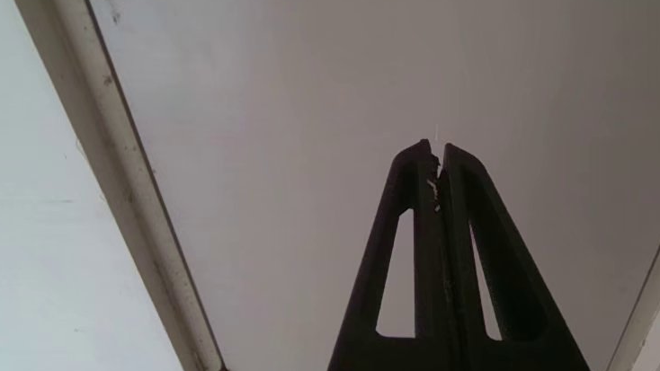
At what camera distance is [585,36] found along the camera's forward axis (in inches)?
17.31

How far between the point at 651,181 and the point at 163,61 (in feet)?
1.48

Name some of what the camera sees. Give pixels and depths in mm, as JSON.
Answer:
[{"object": "plain white panel", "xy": [419, 20], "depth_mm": 440}]

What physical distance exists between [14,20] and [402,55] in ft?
0.92

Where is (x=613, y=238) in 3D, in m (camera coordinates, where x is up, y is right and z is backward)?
(-0.055, 0.296, -0.583)

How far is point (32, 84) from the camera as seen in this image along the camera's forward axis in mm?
470

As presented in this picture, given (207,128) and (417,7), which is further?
(207,128)

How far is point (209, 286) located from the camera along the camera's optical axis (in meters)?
0.66

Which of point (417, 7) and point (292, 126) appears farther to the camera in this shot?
point (292, 126)

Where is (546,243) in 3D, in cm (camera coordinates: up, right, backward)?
(-6.1, 22.8, -59.4)

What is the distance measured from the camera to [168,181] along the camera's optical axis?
564 millimetres

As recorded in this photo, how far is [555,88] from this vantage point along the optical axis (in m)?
0.47

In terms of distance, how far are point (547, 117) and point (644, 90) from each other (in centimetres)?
8.2

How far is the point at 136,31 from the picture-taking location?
46.2cm

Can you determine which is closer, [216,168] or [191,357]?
[216,168]

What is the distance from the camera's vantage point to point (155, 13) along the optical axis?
45.2cm

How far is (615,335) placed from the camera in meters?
0.70

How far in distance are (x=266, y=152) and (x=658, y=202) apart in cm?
38.3
